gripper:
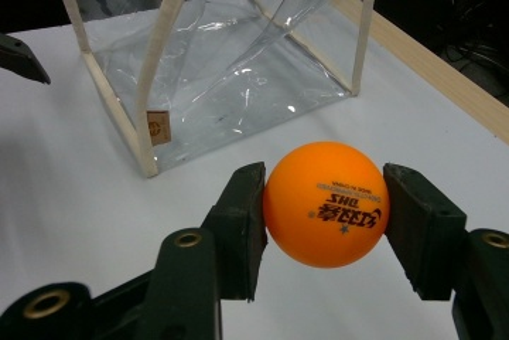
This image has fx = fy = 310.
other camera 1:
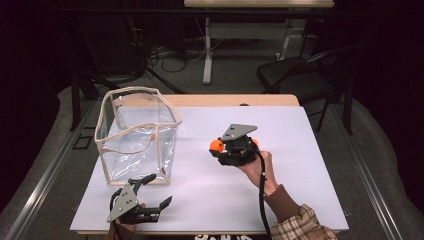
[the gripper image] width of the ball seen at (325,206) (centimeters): 3.2
